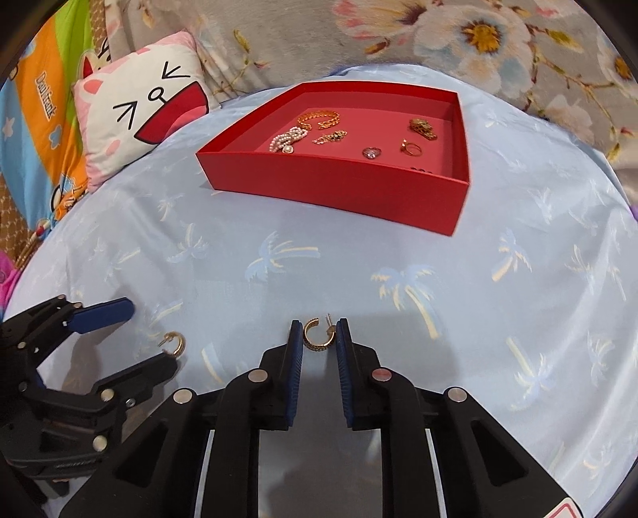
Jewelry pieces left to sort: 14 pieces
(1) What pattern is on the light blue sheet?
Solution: It has a print of small palm trees in faded blue, white and yellow.
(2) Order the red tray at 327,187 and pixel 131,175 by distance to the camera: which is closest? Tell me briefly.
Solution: The closer one is the red tray at 327,187.
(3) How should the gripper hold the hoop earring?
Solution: Gently, so it doesn't bend.
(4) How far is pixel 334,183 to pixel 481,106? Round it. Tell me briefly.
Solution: 12 in or so.
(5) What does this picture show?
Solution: Black robotic grippers are working over a light blue sheet, one holding a gold hoop earring, with a red tray of jewelry and a cat-faced pillow behind them.
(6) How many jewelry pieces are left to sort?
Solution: 14 pieces
